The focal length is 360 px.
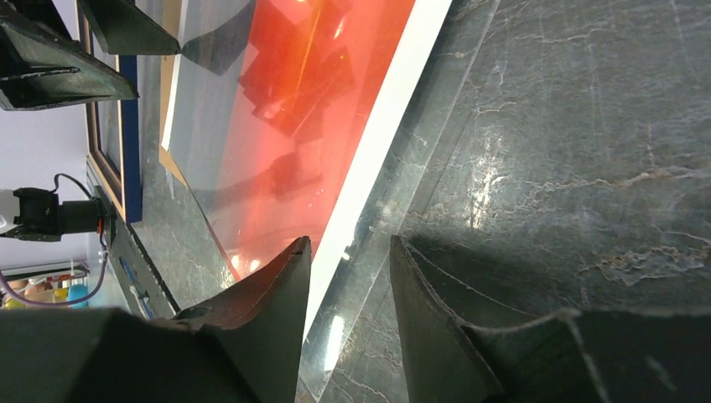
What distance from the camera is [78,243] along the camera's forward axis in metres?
0.937

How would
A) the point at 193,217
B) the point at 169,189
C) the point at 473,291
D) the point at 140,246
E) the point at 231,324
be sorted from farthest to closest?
the point at 140,246 → the point at 169,189 → the point at 193,217 → the point at 473,291 → the point at 231,324

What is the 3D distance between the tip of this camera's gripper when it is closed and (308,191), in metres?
0.054

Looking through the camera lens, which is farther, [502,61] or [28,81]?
[28,81]

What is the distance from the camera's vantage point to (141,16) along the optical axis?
1.026ft

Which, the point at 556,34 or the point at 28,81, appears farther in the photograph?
the point at 28,81

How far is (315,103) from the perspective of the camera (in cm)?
18.3

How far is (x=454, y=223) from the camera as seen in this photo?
0.132 meters

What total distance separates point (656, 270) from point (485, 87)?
7.1 centimetres

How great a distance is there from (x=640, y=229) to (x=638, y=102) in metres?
0.032

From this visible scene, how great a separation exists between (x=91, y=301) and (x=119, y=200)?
529 mm

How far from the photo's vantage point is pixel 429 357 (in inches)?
3.01

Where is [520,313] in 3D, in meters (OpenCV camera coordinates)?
(0.034, 0.023, 0.075)

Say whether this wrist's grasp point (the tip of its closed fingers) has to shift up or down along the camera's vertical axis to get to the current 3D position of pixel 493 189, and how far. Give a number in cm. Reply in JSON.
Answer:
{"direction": "up", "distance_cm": 2.2}

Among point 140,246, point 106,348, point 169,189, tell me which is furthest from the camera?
point 140,246

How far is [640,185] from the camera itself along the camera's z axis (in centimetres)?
9.2

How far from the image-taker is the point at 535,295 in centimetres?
11.2

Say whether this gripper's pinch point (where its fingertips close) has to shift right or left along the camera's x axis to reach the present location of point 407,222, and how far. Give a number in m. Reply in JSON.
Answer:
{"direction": "right", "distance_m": 0.023}

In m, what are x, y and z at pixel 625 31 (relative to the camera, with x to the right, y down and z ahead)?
(0.070, -0.044, 0.092)

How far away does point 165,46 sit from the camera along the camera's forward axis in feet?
1.081

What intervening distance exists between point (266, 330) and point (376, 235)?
0.092m

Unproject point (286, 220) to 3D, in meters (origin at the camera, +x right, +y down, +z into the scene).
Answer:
(-0.039, 0.010, 0.211)

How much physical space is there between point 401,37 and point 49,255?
112.0cm

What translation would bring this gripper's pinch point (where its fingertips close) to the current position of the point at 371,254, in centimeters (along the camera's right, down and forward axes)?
(0.9, 0.6, 1.4)

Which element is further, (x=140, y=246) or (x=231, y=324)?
(x=140, y=246)

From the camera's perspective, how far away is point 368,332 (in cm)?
16.8

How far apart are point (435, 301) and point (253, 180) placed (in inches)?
7.15
